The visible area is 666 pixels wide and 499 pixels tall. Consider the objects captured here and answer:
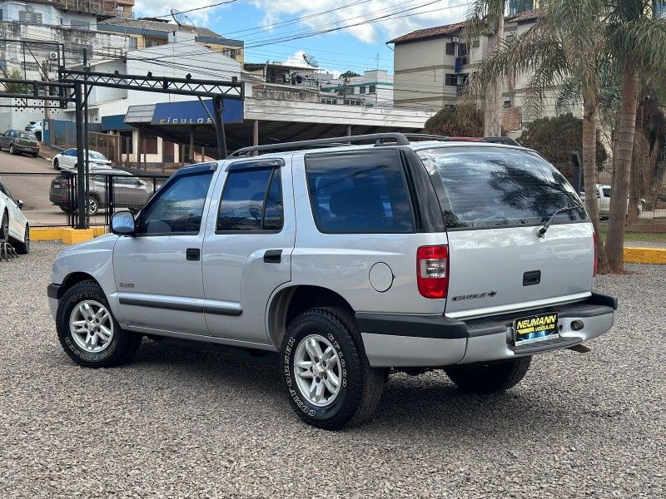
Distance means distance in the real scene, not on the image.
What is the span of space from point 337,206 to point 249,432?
160cm

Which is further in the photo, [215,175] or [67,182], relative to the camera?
[67,182]

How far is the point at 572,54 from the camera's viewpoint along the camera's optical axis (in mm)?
13438

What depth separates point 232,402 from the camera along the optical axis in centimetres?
631

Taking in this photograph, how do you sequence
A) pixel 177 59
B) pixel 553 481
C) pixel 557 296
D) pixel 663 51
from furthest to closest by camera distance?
pixel 177 59, pixel 663 51, pixel 557 296, pixel 553 481

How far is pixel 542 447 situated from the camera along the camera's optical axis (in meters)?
5.29

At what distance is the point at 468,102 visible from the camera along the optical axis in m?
16.4

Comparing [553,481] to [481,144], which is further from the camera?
[481,144]

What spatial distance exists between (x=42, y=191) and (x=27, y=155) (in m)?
27.2

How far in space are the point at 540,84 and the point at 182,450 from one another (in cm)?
1255

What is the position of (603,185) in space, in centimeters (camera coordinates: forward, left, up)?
(3928, -1260, 300)

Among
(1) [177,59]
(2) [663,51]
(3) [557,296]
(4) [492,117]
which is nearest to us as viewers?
(3) [557,296]

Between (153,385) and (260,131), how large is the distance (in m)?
42.9

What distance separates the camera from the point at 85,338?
7539 millimetres

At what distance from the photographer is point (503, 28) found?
20.9 m

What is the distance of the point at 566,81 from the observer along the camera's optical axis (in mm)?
15758

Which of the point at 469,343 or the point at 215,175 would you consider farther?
the point at 215,175

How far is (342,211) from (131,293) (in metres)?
2.35

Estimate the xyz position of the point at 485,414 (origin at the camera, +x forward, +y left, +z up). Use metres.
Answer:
(6.04, -1.09, -1.18)

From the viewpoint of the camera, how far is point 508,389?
671 cm

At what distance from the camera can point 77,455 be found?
5.07 meters

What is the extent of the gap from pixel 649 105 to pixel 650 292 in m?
21.4

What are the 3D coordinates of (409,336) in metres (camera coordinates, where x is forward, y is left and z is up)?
(5.03, -0.45, -0.52)
